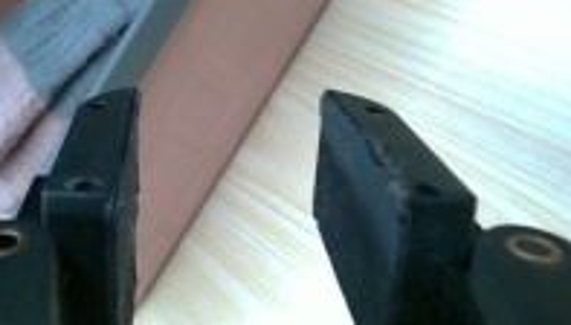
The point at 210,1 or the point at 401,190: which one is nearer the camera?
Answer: the point at 401,190
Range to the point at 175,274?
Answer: 28.1 centimeters
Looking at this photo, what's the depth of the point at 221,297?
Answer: 26.5 centimeters
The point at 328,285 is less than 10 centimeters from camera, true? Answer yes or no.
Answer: no
